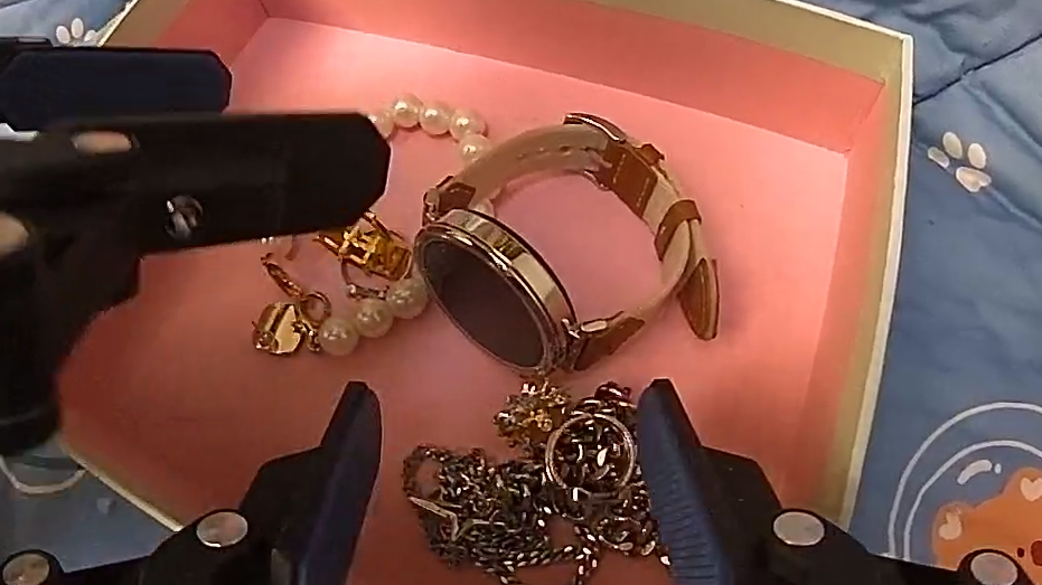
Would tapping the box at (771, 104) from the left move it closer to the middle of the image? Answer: no
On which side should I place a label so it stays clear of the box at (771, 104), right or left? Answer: left
